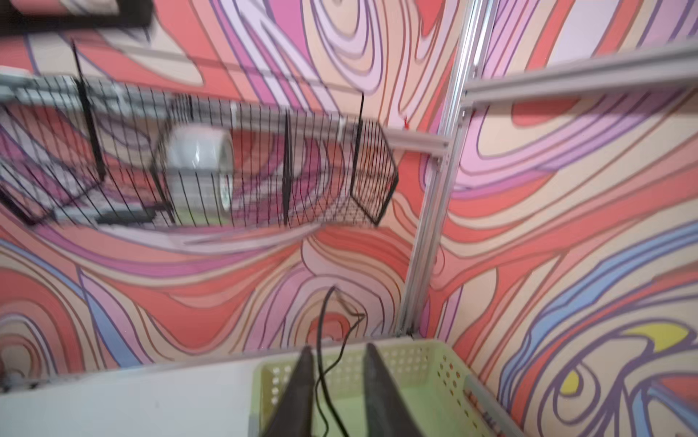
From where the picture was taken, the spot at (417, 145) is about four hundred thirty-two millimetres away.
Taking depth into account, the spot at (128, 338) and the spot at (453, 205) are six hundred twenty-eight millimetres apart.
The distance between the lens and the spot at (453, 205) is four hundred seventy-five millimetres.
